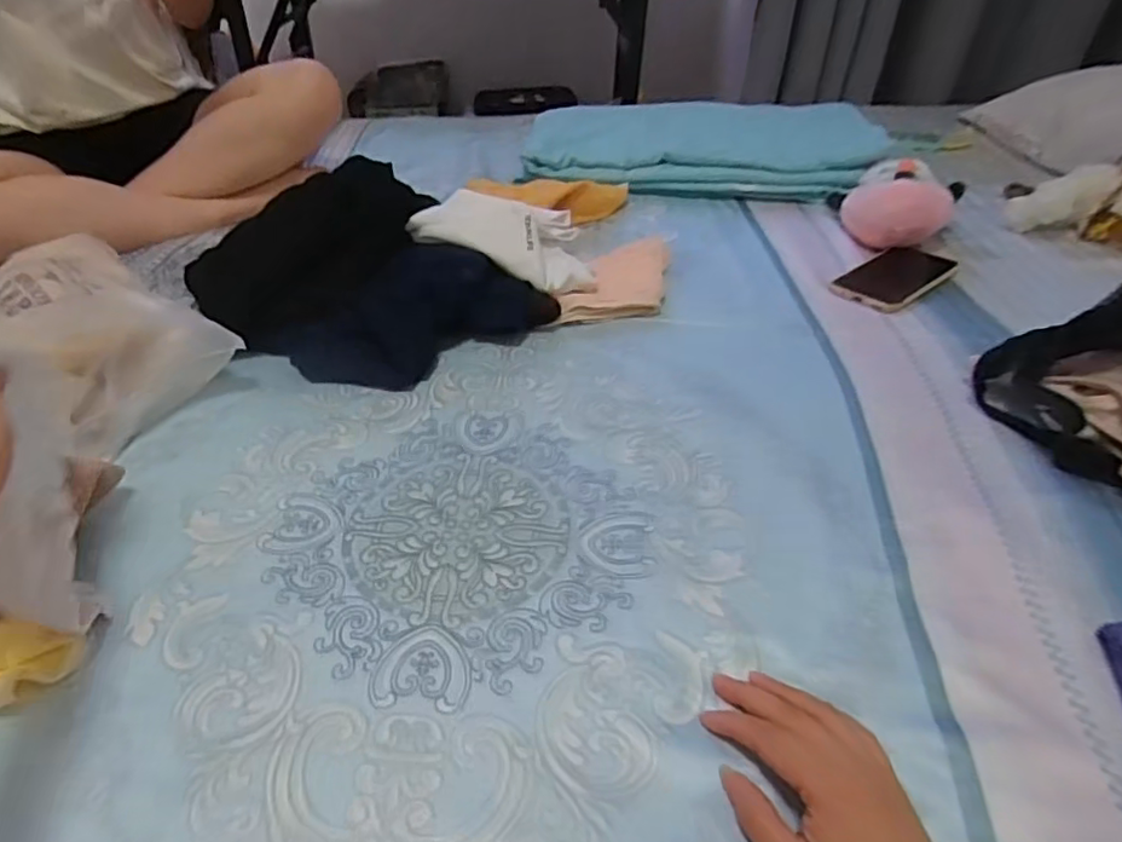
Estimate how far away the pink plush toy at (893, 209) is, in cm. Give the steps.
Edges: (839, 203), (955, 203)
True size ~ 13.8 cm
Size in the image = 955 - 839 = 116 px
Focal length ~ 690 px
Distance = focal length * true size / size in the image = 690 * 13.8 / 116 = 82.1 cm
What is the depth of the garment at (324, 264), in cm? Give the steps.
Edges: (202, 314), (393, 171)
True size ~ 25.6 cm
Size in the image = sqrt((393 - 202)**2 + (314 - 171)**2) = 239 px
Distance = focal length * true size / size in the image = 690 * 25.6 / 239 = 73.9 cm
